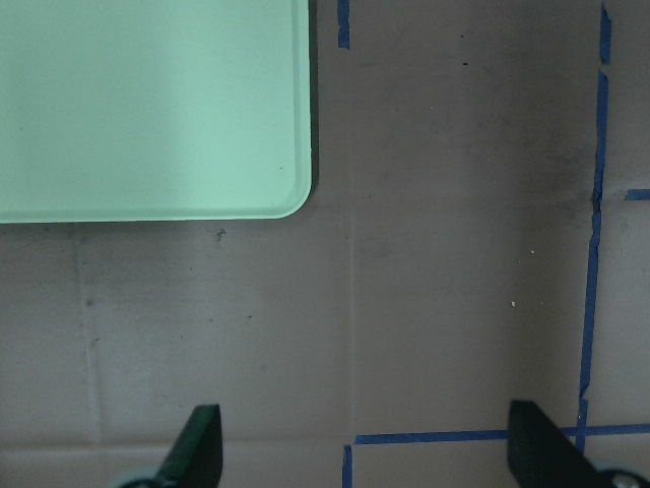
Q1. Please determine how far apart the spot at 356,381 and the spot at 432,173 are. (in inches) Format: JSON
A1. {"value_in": 8.3}

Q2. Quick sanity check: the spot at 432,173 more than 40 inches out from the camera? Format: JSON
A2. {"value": false}

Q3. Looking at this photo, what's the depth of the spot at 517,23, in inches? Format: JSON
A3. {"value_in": 16.6}

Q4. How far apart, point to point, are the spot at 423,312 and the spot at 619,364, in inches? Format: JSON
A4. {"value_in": 8.1}

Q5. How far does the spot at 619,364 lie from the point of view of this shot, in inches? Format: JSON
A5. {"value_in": 18.4}

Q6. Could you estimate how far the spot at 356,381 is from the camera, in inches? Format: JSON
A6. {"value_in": 18.1}

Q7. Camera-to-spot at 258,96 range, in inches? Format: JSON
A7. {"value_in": 16.5}

